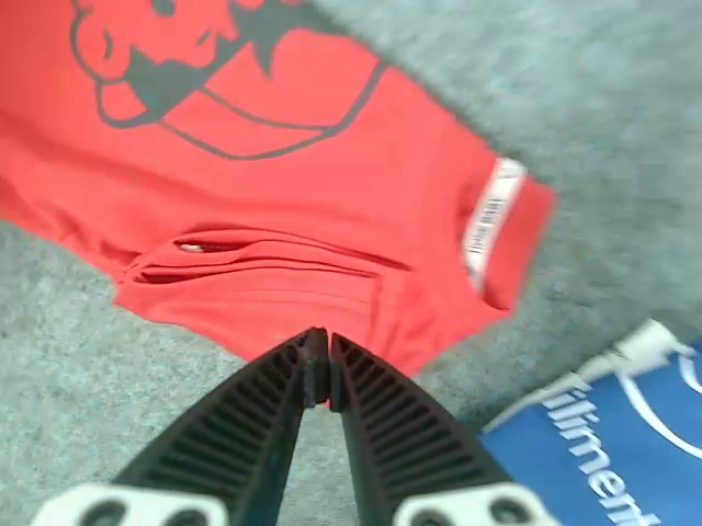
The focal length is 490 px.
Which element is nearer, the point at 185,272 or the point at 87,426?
the point at 185,272

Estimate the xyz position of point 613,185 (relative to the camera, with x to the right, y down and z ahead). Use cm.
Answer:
(11.7, -3.6, 23.0)

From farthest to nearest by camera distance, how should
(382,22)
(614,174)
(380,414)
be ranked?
(614,174)
(382,22)
(380,414)

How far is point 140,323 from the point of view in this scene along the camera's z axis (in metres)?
0.235

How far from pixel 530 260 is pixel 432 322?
0.060m

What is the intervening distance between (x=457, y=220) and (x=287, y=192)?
2.98 inches

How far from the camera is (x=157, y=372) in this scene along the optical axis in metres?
0.242

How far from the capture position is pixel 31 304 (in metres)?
0.229

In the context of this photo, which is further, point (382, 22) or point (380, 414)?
point (382, 22)

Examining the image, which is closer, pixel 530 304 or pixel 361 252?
pixel 361 252

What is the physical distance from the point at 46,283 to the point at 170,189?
0.074 meters

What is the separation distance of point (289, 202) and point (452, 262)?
77mm

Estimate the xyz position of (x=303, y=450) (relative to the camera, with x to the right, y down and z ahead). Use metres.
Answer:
(-0.031, 0.098, 0.259)

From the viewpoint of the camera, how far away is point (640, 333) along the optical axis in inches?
9.64

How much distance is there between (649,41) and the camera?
0.213 metres

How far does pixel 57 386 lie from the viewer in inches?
9.48

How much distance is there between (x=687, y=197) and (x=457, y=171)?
0.116m

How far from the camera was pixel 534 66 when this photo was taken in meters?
0.214

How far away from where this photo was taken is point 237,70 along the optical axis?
0.207m

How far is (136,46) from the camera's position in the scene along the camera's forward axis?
20.2cm

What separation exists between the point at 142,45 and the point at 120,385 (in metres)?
0.157

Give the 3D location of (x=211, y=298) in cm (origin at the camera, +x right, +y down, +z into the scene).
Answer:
(-6.6, 1.5, 21.7)

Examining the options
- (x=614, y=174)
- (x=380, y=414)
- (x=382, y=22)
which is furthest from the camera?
(x=614, y=174)
